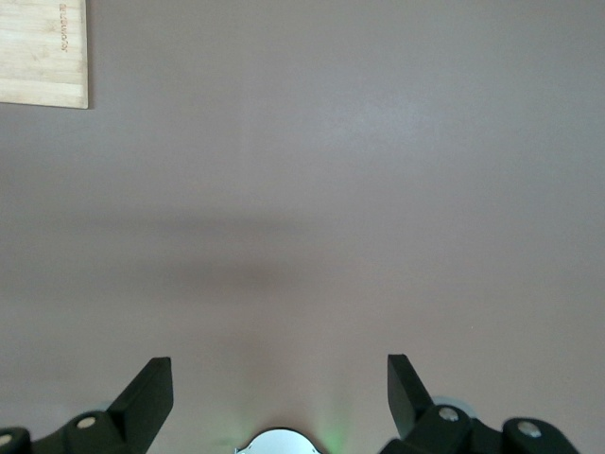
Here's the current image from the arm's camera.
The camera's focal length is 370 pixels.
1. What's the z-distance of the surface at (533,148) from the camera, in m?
0.602
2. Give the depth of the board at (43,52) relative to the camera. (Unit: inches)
23.3
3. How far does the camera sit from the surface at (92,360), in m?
0.707
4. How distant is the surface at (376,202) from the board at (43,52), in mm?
603
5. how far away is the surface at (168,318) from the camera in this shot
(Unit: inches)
26.9
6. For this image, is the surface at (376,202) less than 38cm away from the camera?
no
